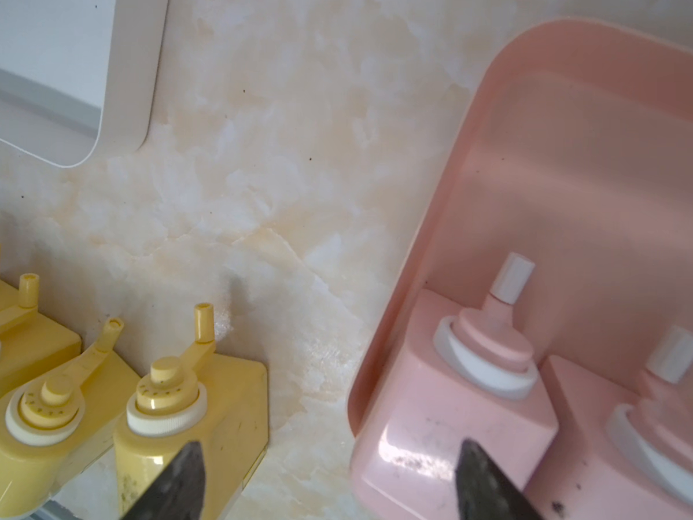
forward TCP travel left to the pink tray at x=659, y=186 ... 95 millimeters
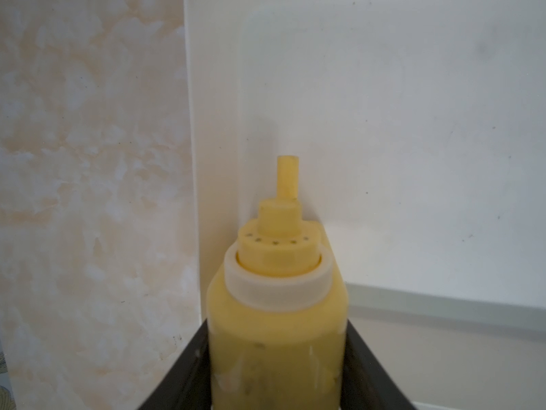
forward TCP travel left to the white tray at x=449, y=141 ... 53 millimeters
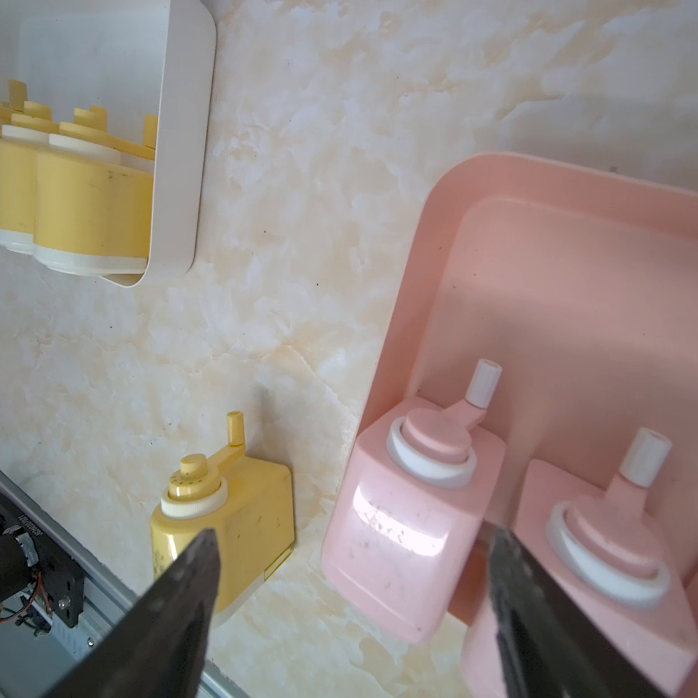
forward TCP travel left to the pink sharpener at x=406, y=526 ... 35 millimeters
